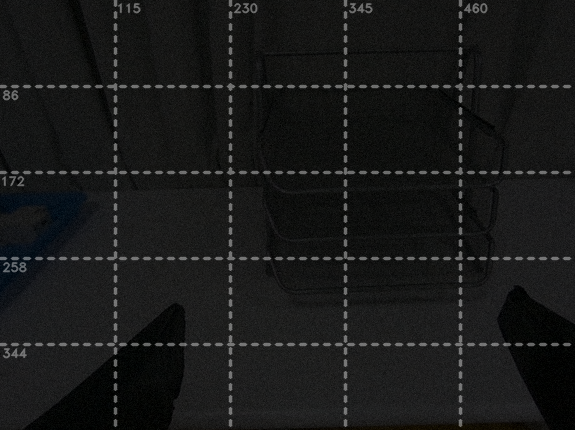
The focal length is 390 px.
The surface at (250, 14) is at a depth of 23.1 inches.
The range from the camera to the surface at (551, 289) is 19.0 inches.
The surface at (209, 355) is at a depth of 16.5 inches.
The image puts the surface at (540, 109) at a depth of 24.2 inches.
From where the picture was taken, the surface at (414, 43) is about 24.3 inches away.
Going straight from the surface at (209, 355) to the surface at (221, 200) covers 13.5 inches.
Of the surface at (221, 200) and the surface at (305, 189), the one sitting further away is the surface at (221, 200).
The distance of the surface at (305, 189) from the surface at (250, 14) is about 13.8 inches.
